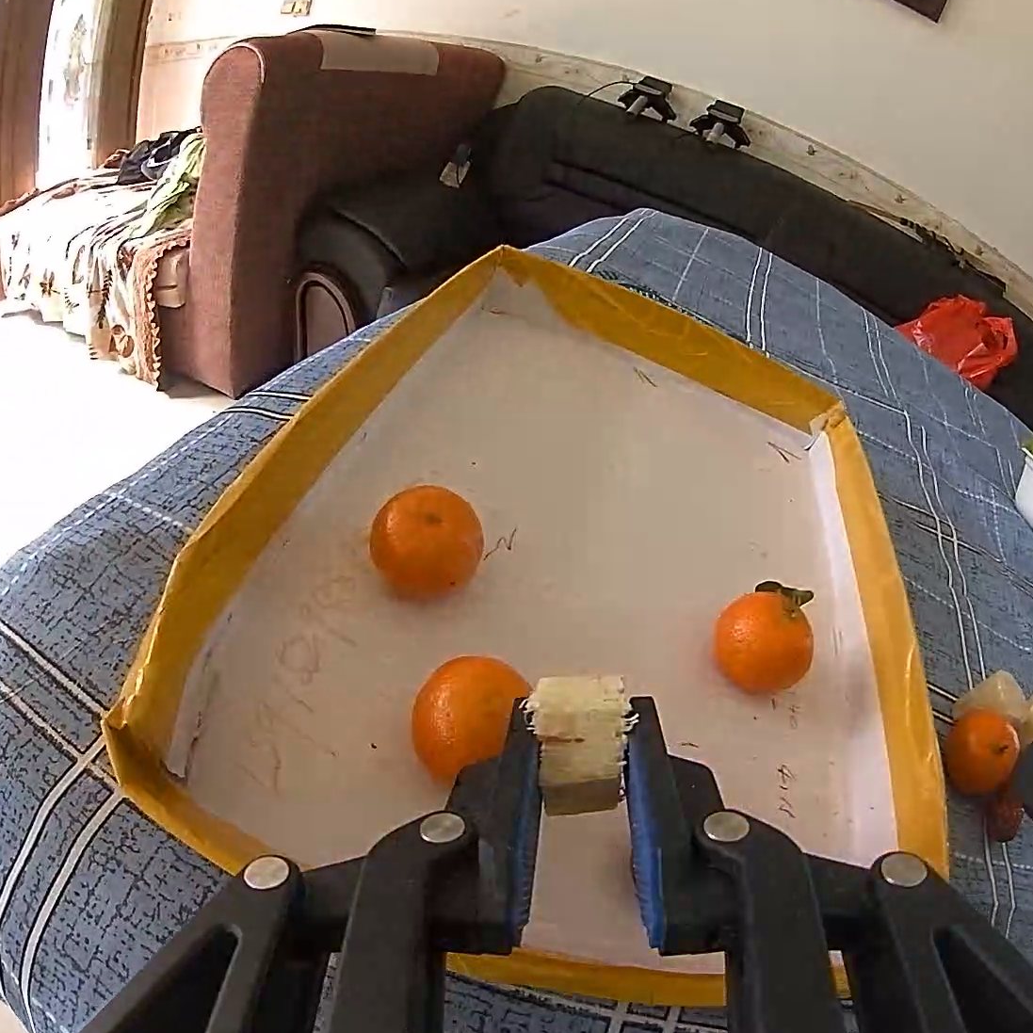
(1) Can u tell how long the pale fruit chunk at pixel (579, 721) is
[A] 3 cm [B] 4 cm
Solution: A
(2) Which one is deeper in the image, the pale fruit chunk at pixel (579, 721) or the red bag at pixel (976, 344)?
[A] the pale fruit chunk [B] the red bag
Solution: B
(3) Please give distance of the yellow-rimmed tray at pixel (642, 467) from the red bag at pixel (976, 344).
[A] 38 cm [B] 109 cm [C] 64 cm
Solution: B
